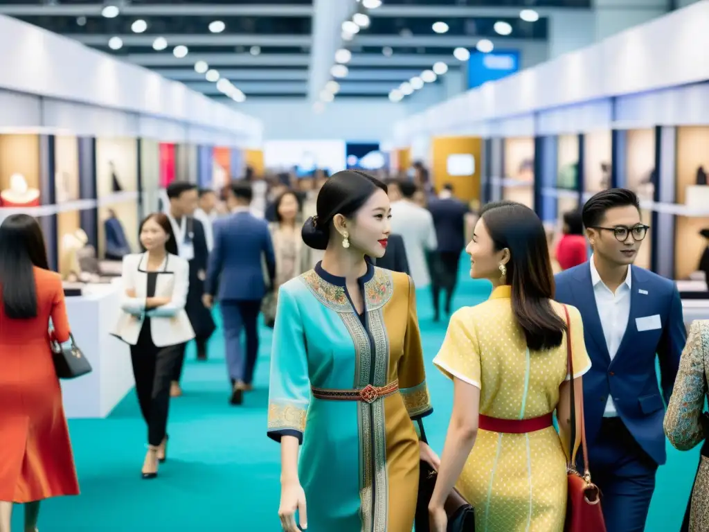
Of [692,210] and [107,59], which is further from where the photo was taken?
[107,59]

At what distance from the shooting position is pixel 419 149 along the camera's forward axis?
101 feet

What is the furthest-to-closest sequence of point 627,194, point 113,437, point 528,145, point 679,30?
point 528,145 > point 679,30 > point 113,437 > point 627,194

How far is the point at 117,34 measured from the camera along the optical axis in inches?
926

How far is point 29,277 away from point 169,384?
1.81 m

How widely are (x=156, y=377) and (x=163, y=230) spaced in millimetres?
849

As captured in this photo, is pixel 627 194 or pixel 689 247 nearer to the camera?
pixel 627 194

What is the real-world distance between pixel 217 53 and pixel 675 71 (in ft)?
71.4

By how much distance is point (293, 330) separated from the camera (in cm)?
284

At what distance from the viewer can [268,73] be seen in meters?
35.3

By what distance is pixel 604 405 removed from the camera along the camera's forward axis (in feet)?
11.3

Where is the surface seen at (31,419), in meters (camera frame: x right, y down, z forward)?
(-1.39, 0.66, 4.64)

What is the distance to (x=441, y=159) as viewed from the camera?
65.0 feet

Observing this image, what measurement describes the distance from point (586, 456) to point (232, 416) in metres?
5.15

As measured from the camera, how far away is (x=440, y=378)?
9.27 m

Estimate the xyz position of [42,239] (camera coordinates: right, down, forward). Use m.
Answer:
(-1.38, -0.12, 4.75)

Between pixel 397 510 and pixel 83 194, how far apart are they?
26.1ft

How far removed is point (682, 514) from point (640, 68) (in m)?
5.90

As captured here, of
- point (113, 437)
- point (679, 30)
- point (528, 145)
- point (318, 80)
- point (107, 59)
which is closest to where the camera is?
point (113, 437)

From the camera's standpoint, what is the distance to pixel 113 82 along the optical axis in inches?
524

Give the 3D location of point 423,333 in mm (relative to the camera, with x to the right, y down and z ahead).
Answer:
(756, 741, 11820)

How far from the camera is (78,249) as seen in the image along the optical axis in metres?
9.08
